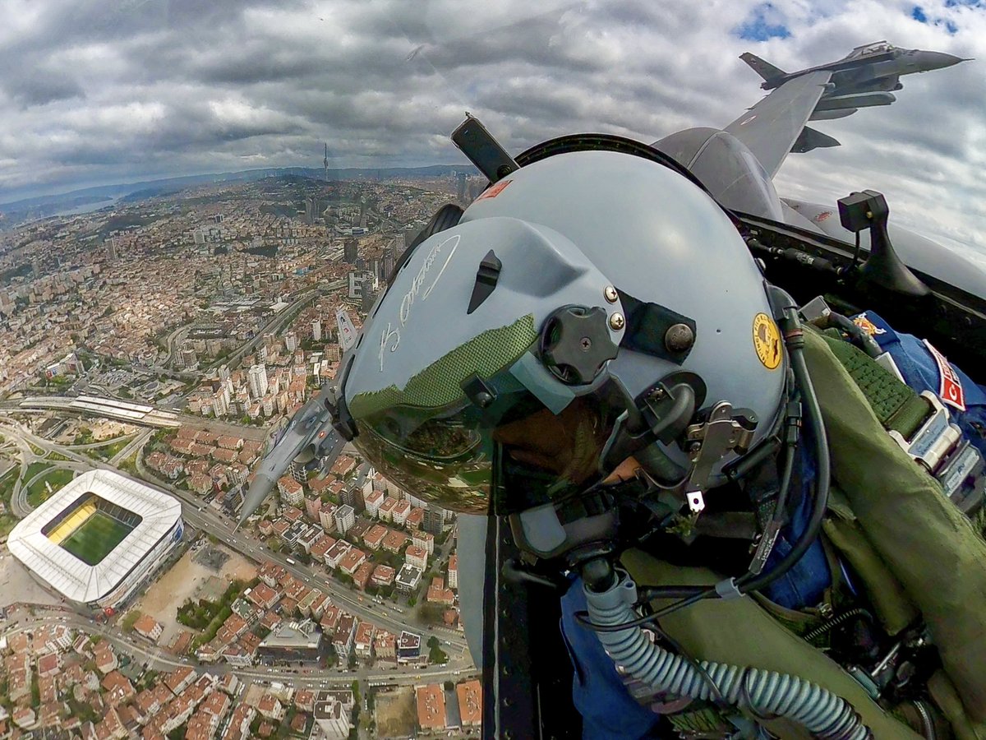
The 3D distance between the mask bayonet clip @ (714, 447) and the strap buckle @ (931, 436) comes to 8 inches.
The strap buckle @ (931, 436) is approximately 2 inches in width.
Looking at the mask bayonet clip and the strap buckle @ (931, 436), the one further back is the strap buckle.
